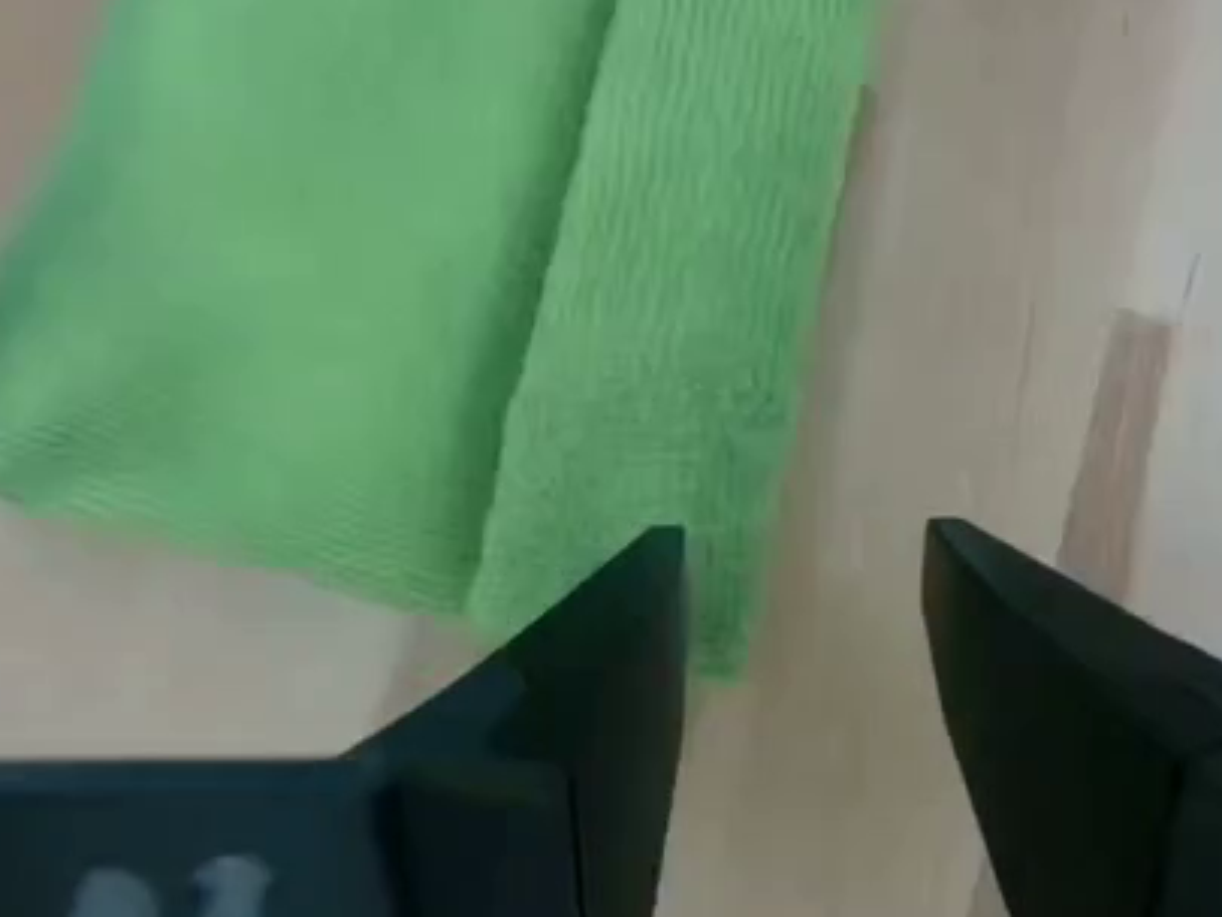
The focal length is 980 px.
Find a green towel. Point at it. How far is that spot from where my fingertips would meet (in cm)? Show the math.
Where the fingertips would meet: pixel (799, 568), depth ≈ 11.0 cm
Green towel: pixel (381, 324), depth ≈ 15.0 cm
Ahead = object depth − fingertip depth = 15.0 − 11.0 = 4.0 cm
Right of the fingertips ≈ -6.0 cm
Down from the fingertips ≈ -3.0 cm
Distance = √(ahead² + right² + down²) = √(4.0² + (-6.0)² + (-3.0)²) = 7.8 cm
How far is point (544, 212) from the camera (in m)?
0.152
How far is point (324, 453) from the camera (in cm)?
14.6
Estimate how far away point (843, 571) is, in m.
0.142
